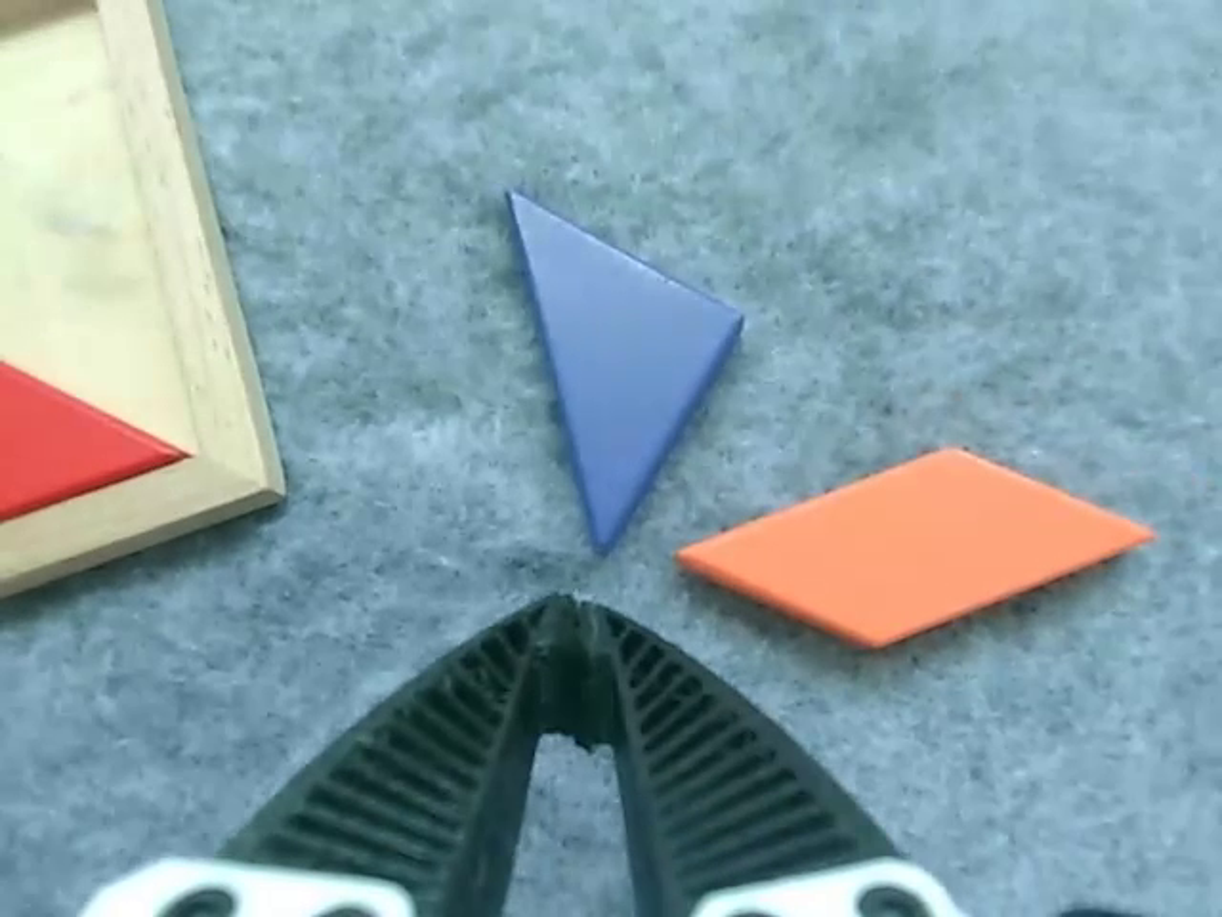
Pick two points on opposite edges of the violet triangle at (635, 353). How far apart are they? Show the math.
True size ≈ 3.4 cm
Edges: (552, 374), (741, 327)
Size in pixels = √((741 − 552)² + (374 − 327)²) = 195 px
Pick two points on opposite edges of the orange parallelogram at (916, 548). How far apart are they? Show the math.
True size ≈ 2.7 cm
Edges: (887, 470), (945, 624)
Size in pixels = √((945 − 887)² + (624 − 470)²) = 165 px
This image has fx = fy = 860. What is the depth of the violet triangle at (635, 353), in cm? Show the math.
Depth = focal length × true size / size in pixels = 860 × 3.4 / 195 = 15.0 cm
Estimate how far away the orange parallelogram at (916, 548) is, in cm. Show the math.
Depth = focal length × true size / size in pixels = 860 × 2.7 / 165 = 14.1 cm
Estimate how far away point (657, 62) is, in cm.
17.2
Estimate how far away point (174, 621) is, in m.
0.15
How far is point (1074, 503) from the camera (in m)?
0.14
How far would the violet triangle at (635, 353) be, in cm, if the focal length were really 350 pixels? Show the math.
Depth = focal length × true size / size in pixels = 350 × 3.4 / 195 = 6.1 cm
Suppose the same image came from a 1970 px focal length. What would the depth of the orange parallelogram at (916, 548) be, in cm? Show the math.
Depth = focal length × true size / size in pixels = 1970 × 2.7 / 165 = 32.2 cm
